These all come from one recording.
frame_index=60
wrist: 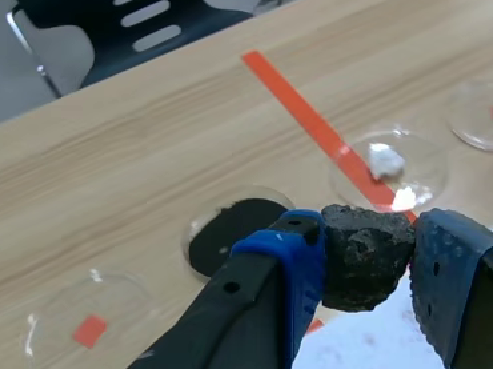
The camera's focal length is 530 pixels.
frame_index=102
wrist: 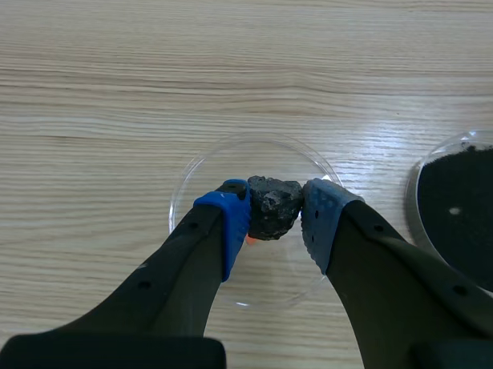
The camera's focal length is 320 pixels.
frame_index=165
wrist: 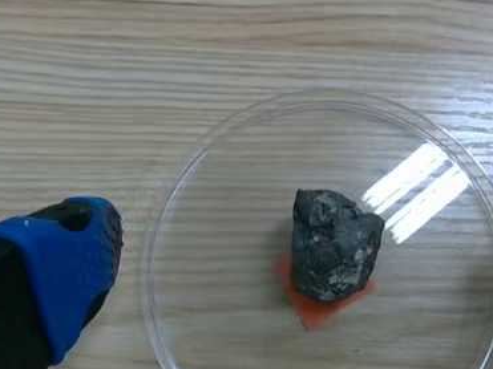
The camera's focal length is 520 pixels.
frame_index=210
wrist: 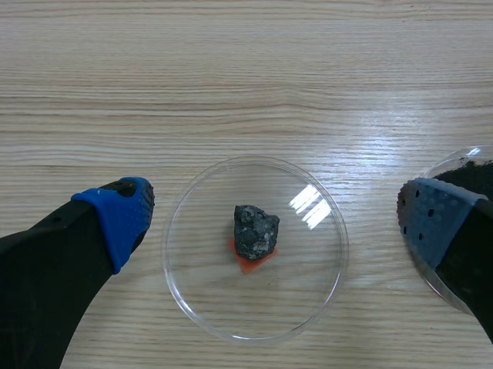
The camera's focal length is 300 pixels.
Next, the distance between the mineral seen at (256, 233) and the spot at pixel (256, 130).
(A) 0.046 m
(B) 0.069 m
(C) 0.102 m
B
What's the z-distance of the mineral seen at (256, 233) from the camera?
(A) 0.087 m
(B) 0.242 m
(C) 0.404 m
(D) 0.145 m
D
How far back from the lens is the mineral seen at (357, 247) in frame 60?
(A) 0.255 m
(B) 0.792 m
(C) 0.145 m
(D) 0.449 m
C
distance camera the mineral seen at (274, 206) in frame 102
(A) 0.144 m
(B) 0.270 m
A
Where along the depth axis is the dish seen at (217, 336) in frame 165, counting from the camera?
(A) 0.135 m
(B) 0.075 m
A
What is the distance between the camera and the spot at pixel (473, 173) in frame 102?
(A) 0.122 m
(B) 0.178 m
B
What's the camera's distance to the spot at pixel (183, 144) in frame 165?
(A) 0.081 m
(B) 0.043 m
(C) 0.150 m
C
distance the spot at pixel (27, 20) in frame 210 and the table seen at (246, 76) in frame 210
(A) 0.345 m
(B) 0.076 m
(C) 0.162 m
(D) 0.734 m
C
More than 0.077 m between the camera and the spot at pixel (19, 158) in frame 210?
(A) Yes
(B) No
A
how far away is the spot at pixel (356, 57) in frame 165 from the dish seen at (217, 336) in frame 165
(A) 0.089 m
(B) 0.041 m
A
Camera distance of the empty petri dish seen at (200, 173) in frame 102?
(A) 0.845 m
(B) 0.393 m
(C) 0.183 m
C
